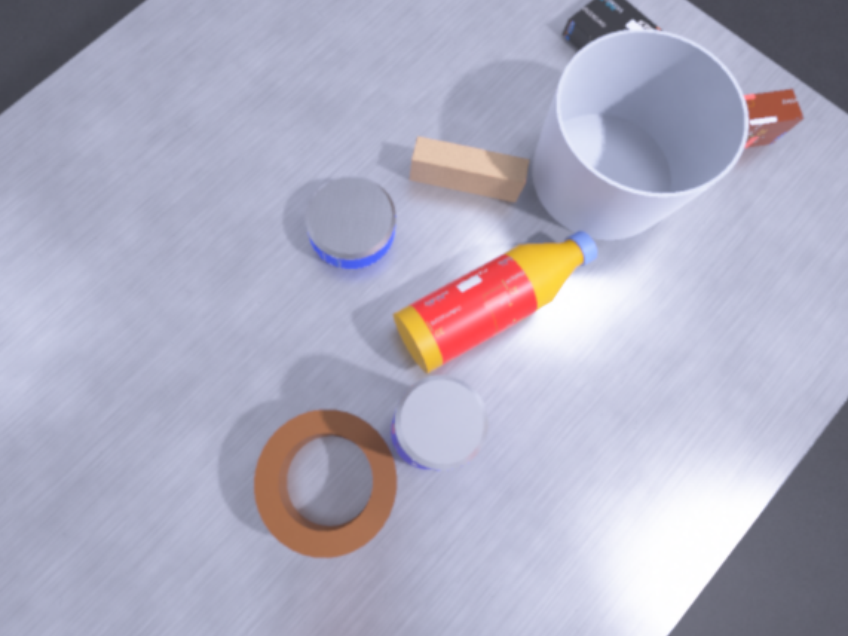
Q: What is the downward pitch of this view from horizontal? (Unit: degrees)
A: Approx. 75 degrees
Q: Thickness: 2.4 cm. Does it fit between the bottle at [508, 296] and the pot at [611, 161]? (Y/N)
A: N
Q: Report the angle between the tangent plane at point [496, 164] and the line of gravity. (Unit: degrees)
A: Approx. 90 degrees
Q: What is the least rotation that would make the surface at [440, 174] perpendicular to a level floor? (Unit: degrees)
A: Approx. 0 degrees
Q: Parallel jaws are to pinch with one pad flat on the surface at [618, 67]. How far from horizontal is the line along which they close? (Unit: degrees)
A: Approx. 4 degrees
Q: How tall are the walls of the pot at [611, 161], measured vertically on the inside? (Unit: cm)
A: Approx. 10.7 cm
